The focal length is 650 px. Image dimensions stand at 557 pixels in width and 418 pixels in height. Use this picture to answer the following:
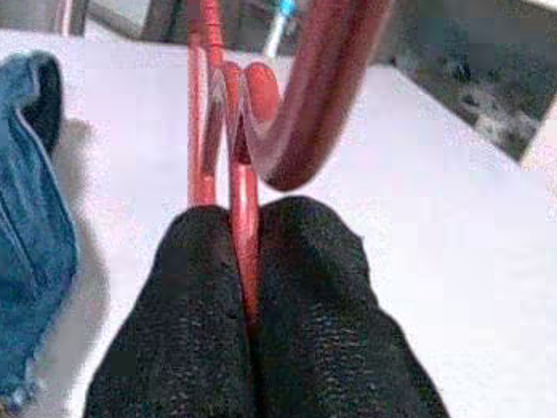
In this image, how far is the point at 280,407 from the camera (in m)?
0.063

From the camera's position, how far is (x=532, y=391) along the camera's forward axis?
14.08 inches

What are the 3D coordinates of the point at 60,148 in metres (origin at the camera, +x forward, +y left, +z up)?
(0.405, 0.144, 0.040)

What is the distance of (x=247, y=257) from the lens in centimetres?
8.4

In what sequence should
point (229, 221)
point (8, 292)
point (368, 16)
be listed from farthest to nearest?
point (8, 292)
point (229, 221)
point (368, 16)

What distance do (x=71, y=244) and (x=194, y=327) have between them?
0.745ft

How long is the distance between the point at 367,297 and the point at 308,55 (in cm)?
3.1

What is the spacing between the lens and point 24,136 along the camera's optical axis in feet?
0.933

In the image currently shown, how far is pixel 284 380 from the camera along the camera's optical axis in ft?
0.212

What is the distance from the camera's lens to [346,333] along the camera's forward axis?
0.066 m

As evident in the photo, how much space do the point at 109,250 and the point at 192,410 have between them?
29.8 cm

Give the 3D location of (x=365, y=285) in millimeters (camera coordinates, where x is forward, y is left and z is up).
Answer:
(76, -10, -9)

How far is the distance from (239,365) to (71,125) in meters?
0.400

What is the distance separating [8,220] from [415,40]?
75.3 cm

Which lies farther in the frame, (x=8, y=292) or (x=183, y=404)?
(x=8, y=292)

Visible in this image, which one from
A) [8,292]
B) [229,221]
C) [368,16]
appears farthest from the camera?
[8,292]

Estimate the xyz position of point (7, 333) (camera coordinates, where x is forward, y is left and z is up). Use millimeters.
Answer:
(249, 109, -51)

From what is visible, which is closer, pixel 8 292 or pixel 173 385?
pixel 173 385

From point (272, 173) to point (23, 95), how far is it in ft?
0.945

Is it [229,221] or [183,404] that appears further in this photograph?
[229,221]

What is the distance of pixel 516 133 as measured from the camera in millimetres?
897

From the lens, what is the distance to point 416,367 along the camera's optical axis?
2.65 inches

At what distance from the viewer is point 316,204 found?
0.297ft
